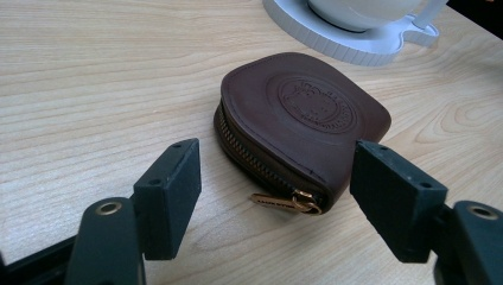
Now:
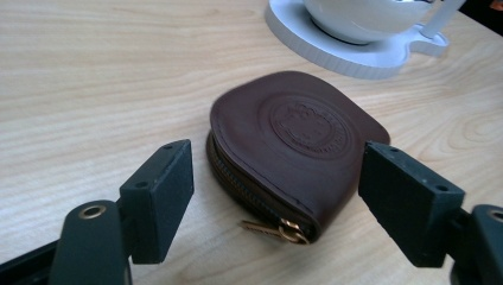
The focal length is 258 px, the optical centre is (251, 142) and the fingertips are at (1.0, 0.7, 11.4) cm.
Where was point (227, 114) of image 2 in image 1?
[237, 90]
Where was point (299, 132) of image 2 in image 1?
[307, 108]
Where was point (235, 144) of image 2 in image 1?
[247, 118]
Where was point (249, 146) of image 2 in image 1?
[261, 120]
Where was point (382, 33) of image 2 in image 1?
[378, 21]
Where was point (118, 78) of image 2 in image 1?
[120, 57]
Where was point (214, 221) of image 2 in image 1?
[225, 195]
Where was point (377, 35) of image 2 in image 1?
[374, 22]
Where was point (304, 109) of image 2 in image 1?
[310, 88]
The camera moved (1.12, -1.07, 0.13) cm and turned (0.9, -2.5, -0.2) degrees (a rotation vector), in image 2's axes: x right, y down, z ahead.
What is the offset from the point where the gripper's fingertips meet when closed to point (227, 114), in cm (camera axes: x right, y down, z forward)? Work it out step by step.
Match in image 1: (237, 90)
Lens distortion: small
Without the rotation = (237, 90) rotated by (-0.9, 2.5, 0.2) degrees = (248, 94)
Parallax in x = 248 - 227 = 21 px
Pixels from centre = 248 - 251 = -3 px
Depth = (focal length * move right - pixels from centre * move ahead) / parallax = (258 * 1.12 - (-3) * 0.13) / 21 = (288.96 - (-0.39)) / 21 = 289.35 / 21 = 13.8 cm
Right of the camera = (x - centre x) * depth / focal length = (227 - 251) * 13.8 / 258 = -1.3 cm
Down from the camera = (y - centre y) * depth / focal length = (114 - 142) * 13.8 / 258 = -1.5 cm
From the fingertips = (right, down, depth) - fingertips = (-1.3, -1.5, 13.8) - (1.0, 0.7, 11.4) = (-2.3, -2.2, 2.4) cm
Would closing now pinch that exact spot? no
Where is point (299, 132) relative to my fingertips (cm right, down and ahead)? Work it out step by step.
Match in image 1: (307, 108)
Lens distortion: small
Without the rotation = (307, 108) rotated by (-0.9, 2.5, 0.2) degrees = (319, 112)
Parallax in x = 319 - 299 = 20 px
Pixels from centre = 319 - 251 = 68 px
Depth = (focal length * move right - pixels from centre * move ahead) / parallax = (258 * 1.12 - 68 * 0.13) / 20 = (288.96 - 8.84) / 20 = 280.12 / 20 = 14.0 cm
Right of the camera = (x - centre x) * depth / focal length = (299 - 251) * 14.0 / 258 = 2.6 cm
Down from the camera = (y - centre y) * depth / focal length = (132 - 142) * 14.0 / 258 = -0.5 cm
From the fingertips = (right, down, depth) - fingertips = (2.6, -0.5, 14.0) - (1.0, 0.7, 11.4) = (1.6, -1.2, 2.6) cm
Would closing now pinch that exact spot? no
